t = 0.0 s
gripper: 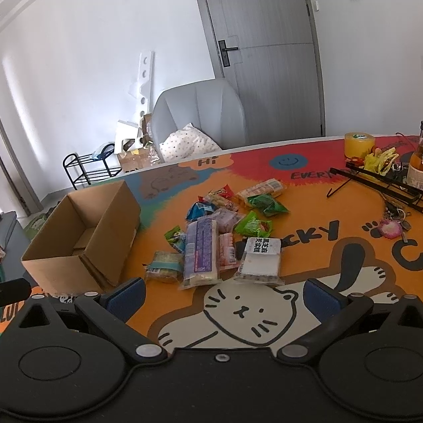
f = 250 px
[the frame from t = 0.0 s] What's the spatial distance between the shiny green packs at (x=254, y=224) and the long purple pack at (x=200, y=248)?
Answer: 9.4 cm
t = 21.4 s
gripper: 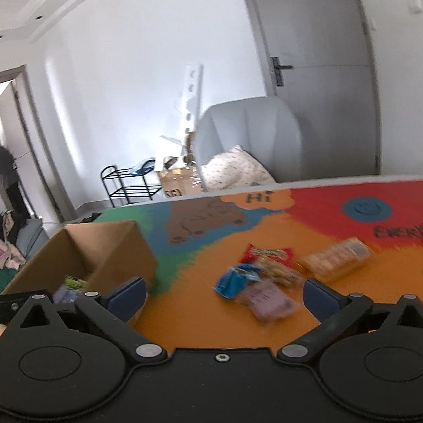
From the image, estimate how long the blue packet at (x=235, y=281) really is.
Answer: 5.8 cm
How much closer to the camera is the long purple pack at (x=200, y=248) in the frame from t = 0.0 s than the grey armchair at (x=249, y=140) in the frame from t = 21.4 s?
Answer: 71.3 cm
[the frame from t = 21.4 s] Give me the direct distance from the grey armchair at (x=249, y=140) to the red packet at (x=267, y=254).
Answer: 85.2 cm
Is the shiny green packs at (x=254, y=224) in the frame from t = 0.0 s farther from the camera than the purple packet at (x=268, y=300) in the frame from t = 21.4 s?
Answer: Yes
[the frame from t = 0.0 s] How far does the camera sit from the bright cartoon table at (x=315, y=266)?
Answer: 33.4 cm
